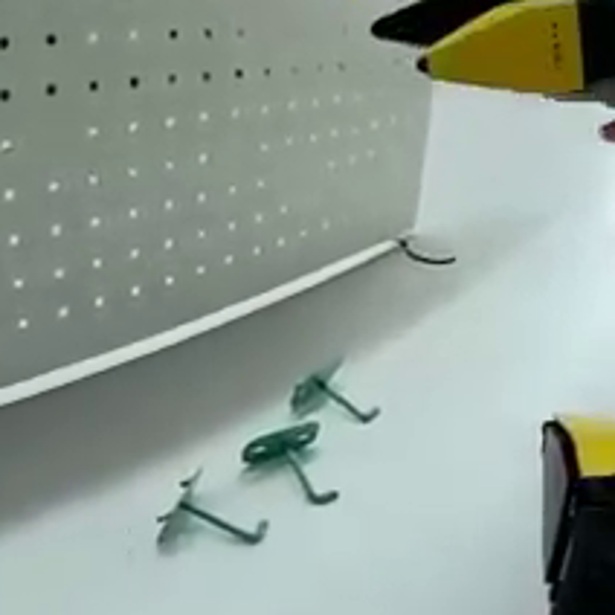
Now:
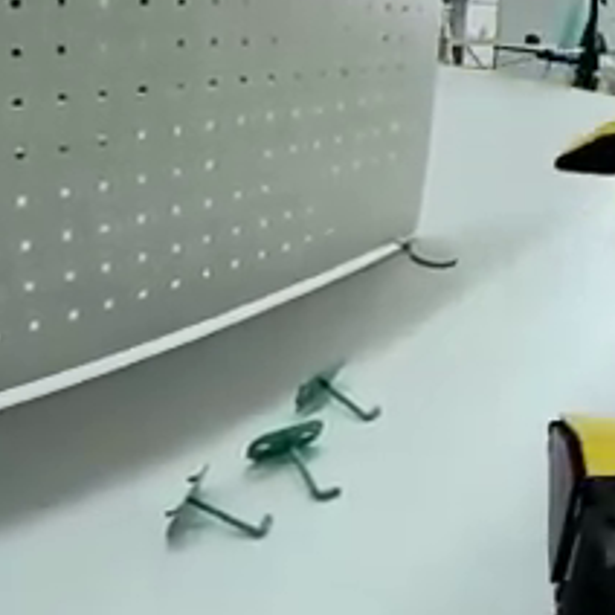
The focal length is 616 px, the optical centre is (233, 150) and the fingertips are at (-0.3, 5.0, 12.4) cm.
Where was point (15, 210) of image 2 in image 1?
[3, 204]
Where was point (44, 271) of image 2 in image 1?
[33, 267]
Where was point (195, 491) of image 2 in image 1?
[187, 495]
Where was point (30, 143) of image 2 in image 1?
[18, 136]
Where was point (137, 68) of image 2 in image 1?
[128, 59]
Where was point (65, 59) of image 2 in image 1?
[54, 49]
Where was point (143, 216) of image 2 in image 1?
[135, 210]
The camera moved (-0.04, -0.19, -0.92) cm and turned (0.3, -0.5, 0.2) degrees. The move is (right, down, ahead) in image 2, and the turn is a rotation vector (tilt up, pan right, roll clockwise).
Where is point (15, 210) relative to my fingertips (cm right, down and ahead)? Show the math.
In image 1: (3, 204)
Lens distortion: too large to triangulate
Depth ≈ 31.2 cm
Right of the camera ≈ -11.6 cm
Down from the camera ≈ 3.2 cm
Offset = (right, down, depth) - fingertips = (-11.6, 3.2, 31.2) - (-0.3, 5.0, 12.4) = (-11.3, -1.8, 18.8) cm
Between the fingers? no
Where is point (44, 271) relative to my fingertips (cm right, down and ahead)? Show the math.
In image 1: (33, 267)
Lens distortion: small
Corrected for the turn = (33, 267) rotated by (-0.3, 0.5, -0.2) degrees = (39, 271)
Disparity in x = 39 - 44 = -5 px, too small to triangulate
Depth ≈ 33.3 cm
Right of the camera ≈ -10.7 cm
Down from the camera ≈ 6.8 cm
Offset = (right, down, depth) - fingertips = (-10.7, 6.8, 33.3) - (-0.3, 5.0, 12.4) = (-10.4, 1.8, 20.9) cm
Between the fingers? no
